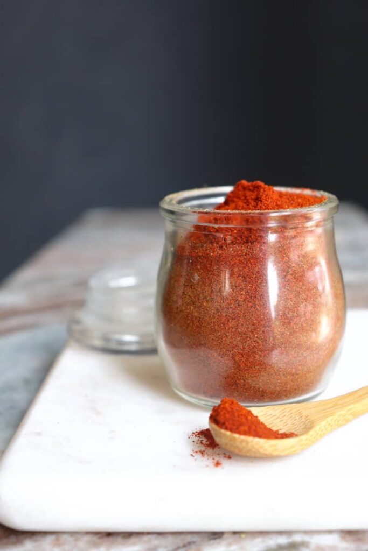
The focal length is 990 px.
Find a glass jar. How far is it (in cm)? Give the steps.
Location: (249, 299)
Opposite edges: (230, 188), (262, 403)
Apparent size = √((262 − 230)² + (403 − 188)²) = 217 px
Actual size ≈ 7.0 cm
Distance = focal length × actual size ÷ apparent size = 990 × 7.0 ÷ 217 = 31.9 cm
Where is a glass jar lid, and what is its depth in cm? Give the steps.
Location: (117, 311)
Opposite edges: (97, 347), (141, 267)
Apparent size = √((141 − 97)² + (347 − 267)²) = 91 px
Actual size ≈ 3.9 cm
Distance = focal length × actual size ÷ apparent size = 990 × 3.9 ÷ 91 = 42.4 cm
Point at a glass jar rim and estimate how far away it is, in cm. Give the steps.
Location: (240, 219)
Opposite edges: (161, 207), (337, 209)
Apparent size = √((337 − 161)² + (209 − 207)²) = 176 px
Actual size ≈ 5.7 cm
Distance = focal length × actual size ÷ apparent size = 990 × 5.7 ÷ 176 = 32.1 cm
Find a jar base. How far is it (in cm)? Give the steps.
Location: (247, 404)
Opposite edges: (176, 393), (324, 390)
Apparent size = √((324 − 176)² + (393 − 390)²) = 148 px
Actual size ≈ 4.9 cm
Distance = focal length × actual size ÷ apparent size = 990 × 4.9 ÷ 148 = 32.8 cm
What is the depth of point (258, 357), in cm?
31.6
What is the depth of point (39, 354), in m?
0.416
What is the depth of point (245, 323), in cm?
31.4
